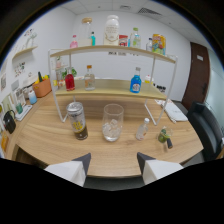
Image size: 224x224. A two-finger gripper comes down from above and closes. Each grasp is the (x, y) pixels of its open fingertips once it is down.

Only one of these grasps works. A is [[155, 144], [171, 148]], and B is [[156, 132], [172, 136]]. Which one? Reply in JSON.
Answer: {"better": "B", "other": "off_balance"}

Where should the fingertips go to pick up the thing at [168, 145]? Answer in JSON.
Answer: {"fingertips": [[156, 135], [171, 140]]}

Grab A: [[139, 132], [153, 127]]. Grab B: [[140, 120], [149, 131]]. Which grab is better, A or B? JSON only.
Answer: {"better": "B", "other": "slips"}

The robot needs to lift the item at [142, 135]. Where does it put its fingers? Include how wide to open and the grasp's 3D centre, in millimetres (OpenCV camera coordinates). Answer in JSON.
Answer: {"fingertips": [[136, 123], [151, 129]], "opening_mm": 59, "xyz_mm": [118, 52, 307]}

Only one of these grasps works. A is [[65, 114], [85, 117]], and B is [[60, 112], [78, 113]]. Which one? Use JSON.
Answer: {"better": "A", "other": "finger_hits_object"}

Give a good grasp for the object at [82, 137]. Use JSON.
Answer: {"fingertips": [[65, 116], [86, 111]]}

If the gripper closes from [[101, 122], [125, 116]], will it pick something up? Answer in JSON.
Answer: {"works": true}

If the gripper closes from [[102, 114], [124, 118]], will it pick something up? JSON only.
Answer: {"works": true}

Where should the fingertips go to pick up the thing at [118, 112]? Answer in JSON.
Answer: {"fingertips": [[100, 116], [125, 118]]}

